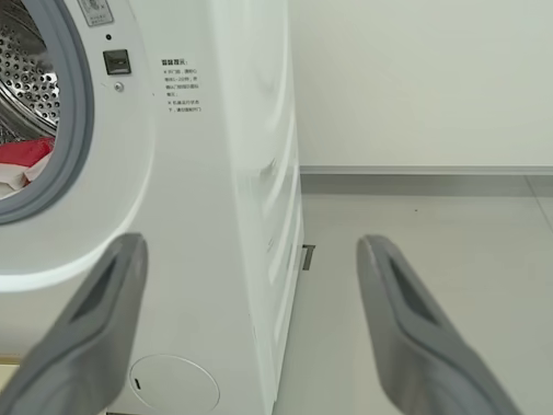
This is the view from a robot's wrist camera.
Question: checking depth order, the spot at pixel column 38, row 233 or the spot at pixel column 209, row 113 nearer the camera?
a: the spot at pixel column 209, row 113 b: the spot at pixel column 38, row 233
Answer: a

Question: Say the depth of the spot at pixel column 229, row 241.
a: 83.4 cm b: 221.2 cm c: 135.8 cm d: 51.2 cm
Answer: d

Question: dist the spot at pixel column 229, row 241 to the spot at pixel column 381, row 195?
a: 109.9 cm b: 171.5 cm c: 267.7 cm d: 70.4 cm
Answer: d

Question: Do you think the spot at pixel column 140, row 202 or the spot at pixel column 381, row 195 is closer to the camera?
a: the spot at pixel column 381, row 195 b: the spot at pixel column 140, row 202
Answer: b

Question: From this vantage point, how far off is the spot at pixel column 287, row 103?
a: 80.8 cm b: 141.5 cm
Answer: a

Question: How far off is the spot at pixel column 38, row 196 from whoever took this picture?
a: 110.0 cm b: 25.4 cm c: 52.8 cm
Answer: c

